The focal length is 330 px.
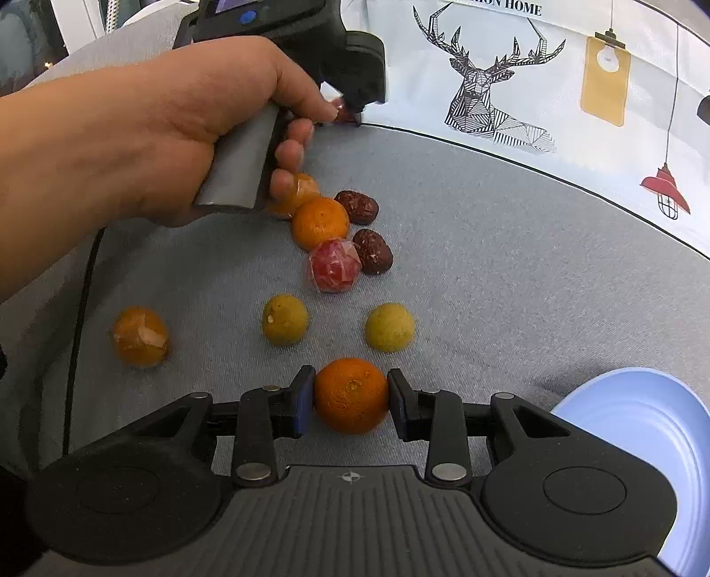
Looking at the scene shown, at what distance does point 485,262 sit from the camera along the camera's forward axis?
213 mm

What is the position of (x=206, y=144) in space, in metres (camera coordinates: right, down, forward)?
(-0.059, -0.061, 0.115)

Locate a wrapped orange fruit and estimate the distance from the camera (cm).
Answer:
[140,337], 16.5 cm

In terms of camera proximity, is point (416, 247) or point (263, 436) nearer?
point (263, 436)

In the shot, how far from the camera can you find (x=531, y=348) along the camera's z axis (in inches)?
6.97

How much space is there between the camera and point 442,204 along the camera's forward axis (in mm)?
247

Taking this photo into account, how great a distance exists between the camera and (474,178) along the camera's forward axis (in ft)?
0.863

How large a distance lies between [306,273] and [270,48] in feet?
0.460

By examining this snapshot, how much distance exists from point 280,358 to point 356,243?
0.279 feet

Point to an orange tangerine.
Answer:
[350,402]

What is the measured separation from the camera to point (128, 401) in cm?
17.1

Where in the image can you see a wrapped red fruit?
[333,267]

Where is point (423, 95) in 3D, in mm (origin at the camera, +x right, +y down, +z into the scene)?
(83, -237, 332)

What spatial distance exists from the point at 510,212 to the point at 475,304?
0.322 ft

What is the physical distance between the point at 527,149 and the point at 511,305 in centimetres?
19.6

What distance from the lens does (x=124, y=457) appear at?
5.2 centimetres

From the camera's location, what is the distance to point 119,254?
22.7cm

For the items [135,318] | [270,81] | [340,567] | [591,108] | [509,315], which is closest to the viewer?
[340,567]

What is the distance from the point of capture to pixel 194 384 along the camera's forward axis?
176 mm

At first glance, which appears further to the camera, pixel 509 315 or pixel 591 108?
pixel 591 108

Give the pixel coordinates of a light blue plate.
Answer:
(644,425)
